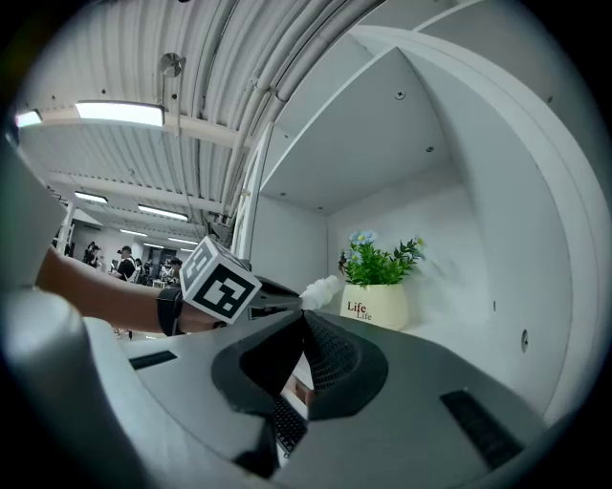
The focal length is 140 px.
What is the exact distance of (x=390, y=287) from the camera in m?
0.202

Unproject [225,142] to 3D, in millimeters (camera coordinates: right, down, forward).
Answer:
(-869, -1079, 1264)

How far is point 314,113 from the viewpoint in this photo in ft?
1.287

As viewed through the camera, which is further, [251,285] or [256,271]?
[256,271]

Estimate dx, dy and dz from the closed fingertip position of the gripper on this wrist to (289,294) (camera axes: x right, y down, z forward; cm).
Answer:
(-2.3, 5.0, 16.0)

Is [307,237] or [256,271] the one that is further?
[307,237]

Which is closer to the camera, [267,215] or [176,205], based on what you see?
[267,215]

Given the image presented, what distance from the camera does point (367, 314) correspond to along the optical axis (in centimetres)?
20.1

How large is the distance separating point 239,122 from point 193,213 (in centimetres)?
318.4

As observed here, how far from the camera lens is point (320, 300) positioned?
0.893ft

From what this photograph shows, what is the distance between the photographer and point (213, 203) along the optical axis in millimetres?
2828

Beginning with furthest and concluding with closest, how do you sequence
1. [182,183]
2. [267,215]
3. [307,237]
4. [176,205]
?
1. [176,205]
2. [182,183]
3. [307,237]
4. [267,215]

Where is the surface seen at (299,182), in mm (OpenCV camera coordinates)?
(-12, -137, 321)

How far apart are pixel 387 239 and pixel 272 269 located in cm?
27.8

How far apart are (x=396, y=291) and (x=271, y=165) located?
0.444 meters

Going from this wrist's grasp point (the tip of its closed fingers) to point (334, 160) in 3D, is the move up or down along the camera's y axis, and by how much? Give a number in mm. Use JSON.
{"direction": "up", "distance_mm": 208}

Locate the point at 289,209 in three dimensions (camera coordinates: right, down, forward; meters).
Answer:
(-0.045, -0.092, 0.404)

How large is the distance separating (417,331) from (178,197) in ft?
12.487

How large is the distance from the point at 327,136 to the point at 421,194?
220 millimetres

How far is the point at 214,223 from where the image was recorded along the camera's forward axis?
322.2 centimetres

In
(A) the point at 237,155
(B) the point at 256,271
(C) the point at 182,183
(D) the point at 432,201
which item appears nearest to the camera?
(D) the point at 432,201

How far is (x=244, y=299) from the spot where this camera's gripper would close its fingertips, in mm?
78

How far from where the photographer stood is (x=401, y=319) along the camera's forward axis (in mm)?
185

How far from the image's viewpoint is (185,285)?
12.8 cm

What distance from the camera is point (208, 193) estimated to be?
8.385 feet

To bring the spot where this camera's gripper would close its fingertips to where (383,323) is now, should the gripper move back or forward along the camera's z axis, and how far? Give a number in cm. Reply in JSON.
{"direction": "forward", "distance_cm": 7.6}

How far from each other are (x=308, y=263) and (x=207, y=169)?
2.498 metres
